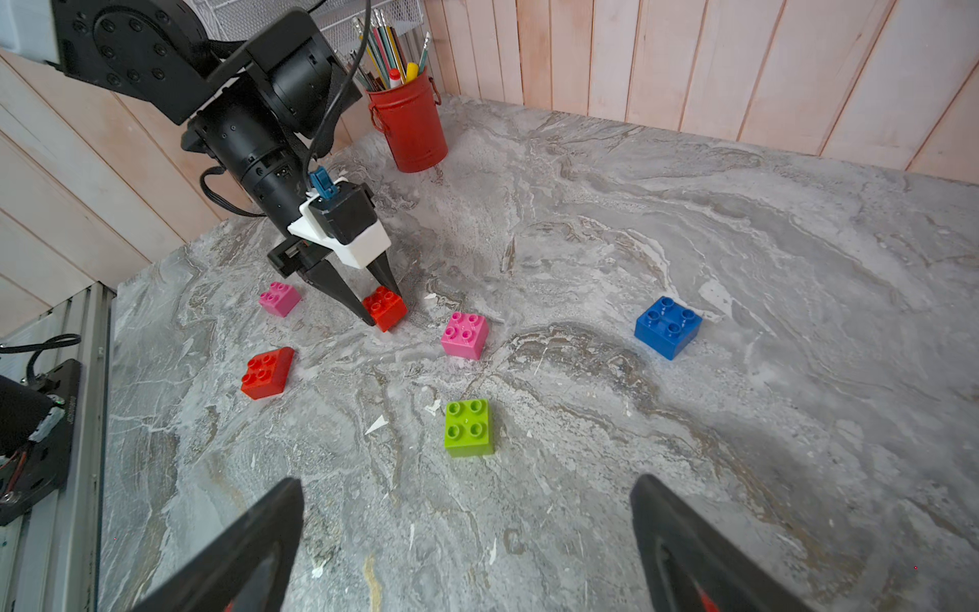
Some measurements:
**Which way would you flick the pink brick at x=467, y=330, right or left from the camera's view, to shrink its gap to the red lego brick at x=263, y=381?**
left

**Looking from the camera, where would a wedge on the blue brick at x=668, y=326 stop it from drifting sideways into the red lego brick at x=263, y=381, left or right?**
left

**For a person standing opposite the camera and facing it, which side of the blue brick at x=668, y=326 is the pink brick at x=467, y=330 on from their point of view, right or left?**
right

